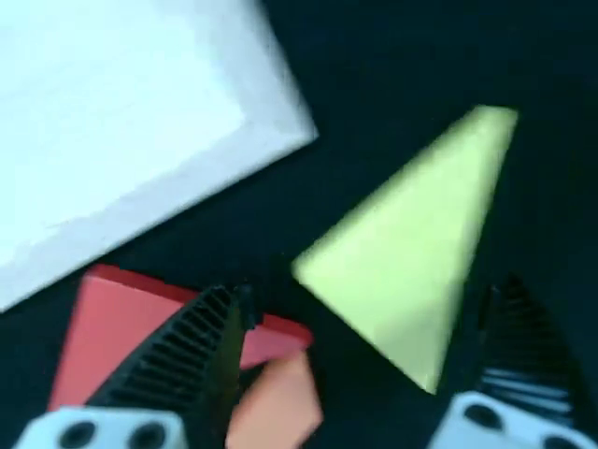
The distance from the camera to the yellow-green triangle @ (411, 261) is 135 mm.
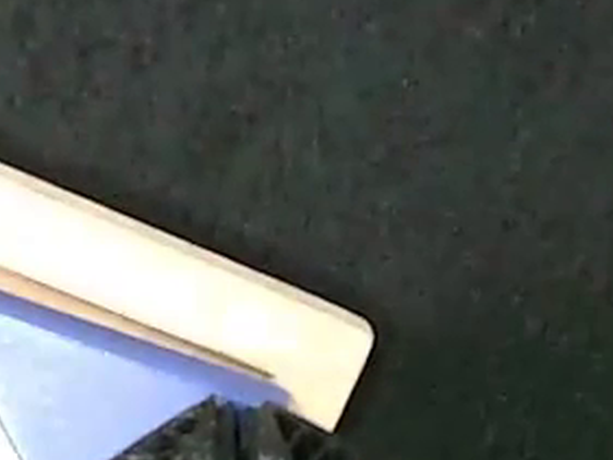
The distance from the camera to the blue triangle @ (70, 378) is 127 mm.
